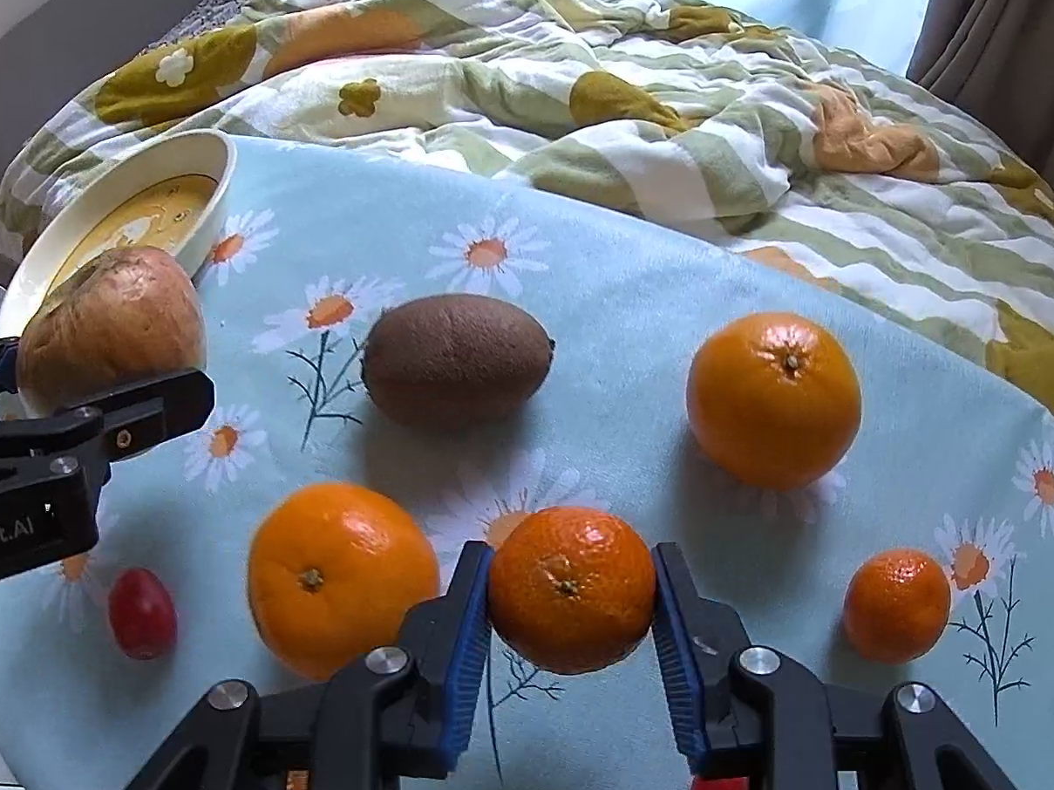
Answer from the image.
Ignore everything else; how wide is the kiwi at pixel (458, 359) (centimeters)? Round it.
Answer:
Looks like 6 centimeters.
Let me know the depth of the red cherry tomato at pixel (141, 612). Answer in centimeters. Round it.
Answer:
Somewhere near 13 centimeters.
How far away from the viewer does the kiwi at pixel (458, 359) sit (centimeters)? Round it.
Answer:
It's roughly 17 centimeters from the lens.
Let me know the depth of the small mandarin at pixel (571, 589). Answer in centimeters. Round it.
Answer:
Close to 10 centimeters.
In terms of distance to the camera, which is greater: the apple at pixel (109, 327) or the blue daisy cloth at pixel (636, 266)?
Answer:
The blue daisy cloth is the more distant one.
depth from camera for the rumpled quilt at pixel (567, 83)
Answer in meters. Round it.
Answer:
It's about 0.56 meters away.
